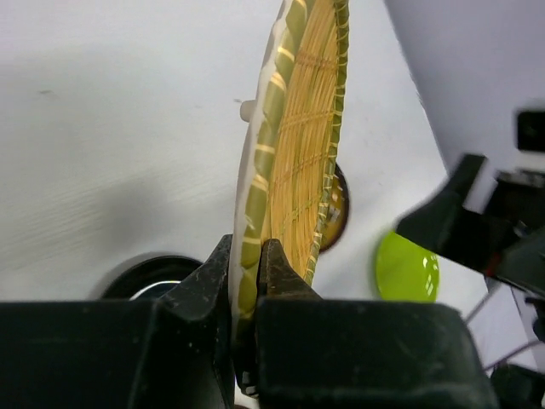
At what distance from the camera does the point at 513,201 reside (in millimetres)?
282

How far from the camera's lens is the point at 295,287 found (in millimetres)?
88

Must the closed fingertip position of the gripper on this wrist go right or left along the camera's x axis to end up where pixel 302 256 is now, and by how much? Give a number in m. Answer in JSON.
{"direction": "right", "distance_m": 0.028}

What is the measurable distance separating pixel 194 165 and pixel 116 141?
0.281 feet

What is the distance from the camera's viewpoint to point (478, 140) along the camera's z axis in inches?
24.78

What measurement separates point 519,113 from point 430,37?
0.426m

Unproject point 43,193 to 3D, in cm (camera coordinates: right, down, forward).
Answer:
(-20.5, -1.3, 30.4)

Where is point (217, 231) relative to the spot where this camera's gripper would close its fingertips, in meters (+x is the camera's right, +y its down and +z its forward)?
(-0.051, 0.010, 0.237)

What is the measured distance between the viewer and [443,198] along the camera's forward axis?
0.288m

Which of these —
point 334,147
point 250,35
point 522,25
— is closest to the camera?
point 334,147

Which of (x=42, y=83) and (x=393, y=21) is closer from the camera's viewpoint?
(x=42, y=83)

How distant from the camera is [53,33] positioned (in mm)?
326

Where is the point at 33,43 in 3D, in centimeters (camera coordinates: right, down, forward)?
(-22.2, -15.7, 31.6)

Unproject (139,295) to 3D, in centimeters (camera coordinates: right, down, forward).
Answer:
(-12.4, 8.6, 32.7)

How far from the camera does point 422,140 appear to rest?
62.0cm

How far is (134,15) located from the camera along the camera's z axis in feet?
1.213

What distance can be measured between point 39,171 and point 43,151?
0.020 meters

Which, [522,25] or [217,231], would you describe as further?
[522,25]

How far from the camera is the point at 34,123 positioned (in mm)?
307

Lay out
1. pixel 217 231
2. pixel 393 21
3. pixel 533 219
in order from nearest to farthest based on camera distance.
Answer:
1. pixel 533 219
2. pixel 217 231
3. pixel 393 21

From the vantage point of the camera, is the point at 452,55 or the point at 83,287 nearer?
the point at 83,287

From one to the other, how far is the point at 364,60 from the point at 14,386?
62.6 centimetres

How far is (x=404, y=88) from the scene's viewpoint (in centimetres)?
61.3

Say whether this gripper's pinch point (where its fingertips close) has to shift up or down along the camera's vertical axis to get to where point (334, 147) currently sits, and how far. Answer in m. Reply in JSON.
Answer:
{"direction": "up", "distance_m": 0.057}

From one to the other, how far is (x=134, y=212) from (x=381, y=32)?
1.761 ft

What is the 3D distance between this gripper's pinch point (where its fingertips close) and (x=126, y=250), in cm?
23.0

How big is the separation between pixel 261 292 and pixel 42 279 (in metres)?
0.291
